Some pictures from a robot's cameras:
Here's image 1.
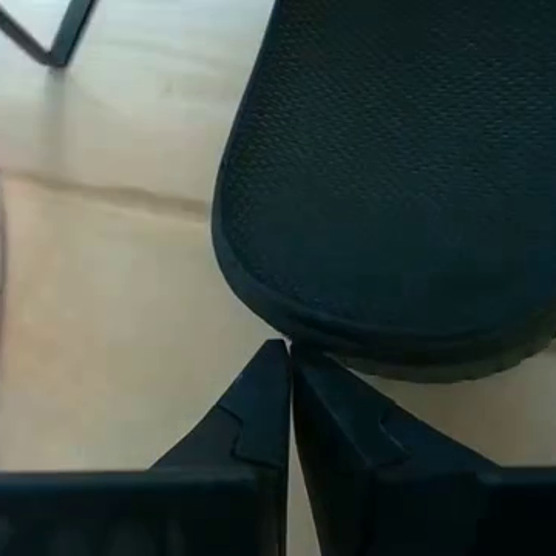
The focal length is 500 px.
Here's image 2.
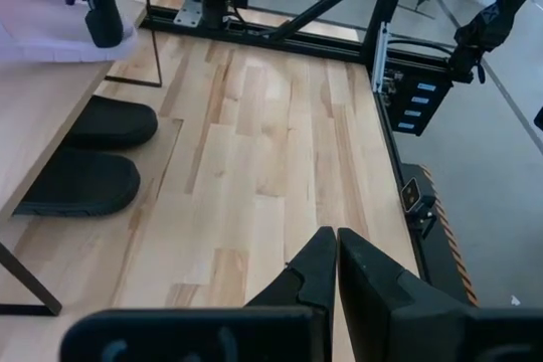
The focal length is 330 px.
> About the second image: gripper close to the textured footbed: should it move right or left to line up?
left
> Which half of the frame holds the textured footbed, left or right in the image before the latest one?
right
